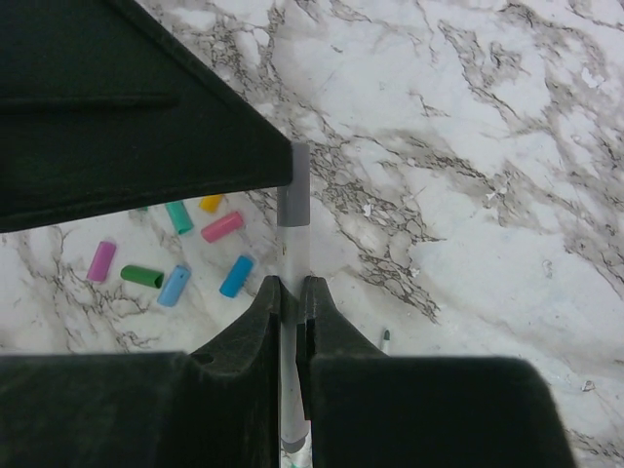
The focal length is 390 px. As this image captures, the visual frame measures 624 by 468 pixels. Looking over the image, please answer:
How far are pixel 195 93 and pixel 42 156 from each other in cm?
3.6

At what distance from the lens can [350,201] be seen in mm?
281

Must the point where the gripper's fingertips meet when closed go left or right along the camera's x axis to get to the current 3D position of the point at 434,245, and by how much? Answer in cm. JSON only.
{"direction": "right", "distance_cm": 9.2}

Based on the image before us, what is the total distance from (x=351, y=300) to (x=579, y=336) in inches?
5.98

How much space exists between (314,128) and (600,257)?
21.7 centimetres

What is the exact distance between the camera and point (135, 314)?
0.974ft

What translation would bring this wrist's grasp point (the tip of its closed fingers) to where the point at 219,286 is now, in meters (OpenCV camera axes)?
(-0.064, 0.020, 0.140)

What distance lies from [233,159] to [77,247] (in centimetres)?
27.2

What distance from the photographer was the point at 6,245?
319 mm

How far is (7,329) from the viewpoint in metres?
0.31

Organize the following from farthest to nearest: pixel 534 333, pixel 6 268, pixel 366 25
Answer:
pixel 6 268
pixel 366 25
pixel 534 333

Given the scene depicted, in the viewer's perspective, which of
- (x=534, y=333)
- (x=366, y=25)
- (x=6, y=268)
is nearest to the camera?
(x=534, y=333)

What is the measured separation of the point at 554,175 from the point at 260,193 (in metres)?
0.21

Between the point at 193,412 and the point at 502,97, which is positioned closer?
the point at 193,412

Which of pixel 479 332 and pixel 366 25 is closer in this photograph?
pixel 479 332

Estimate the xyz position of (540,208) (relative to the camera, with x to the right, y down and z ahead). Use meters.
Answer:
(0.156, -0.019, 0.262)

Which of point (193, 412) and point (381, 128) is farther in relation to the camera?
point (381, 128)

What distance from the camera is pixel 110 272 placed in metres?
0.30

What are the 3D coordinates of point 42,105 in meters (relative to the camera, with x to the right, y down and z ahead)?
(-0.056, -0.027, 0.078)

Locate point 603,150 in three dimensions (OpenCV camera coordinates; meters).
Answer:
(0.198, -0.058, 0.260)

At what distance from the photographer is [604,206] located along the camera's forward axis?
256mm

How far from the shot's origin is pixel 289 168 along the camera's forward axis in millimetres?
110

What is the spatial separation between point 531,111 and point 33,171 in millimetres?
295

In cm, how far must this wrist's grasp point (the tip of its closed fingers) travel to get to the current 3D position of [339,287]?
13.1

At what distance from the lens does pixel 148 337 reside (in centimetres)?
29.3

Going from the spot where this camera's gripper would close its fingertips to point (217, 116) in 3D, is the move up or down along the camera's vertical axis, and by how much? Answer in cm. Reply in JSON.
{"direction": "up", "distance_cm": 4.8}

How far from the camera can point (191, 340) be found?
0.29 m
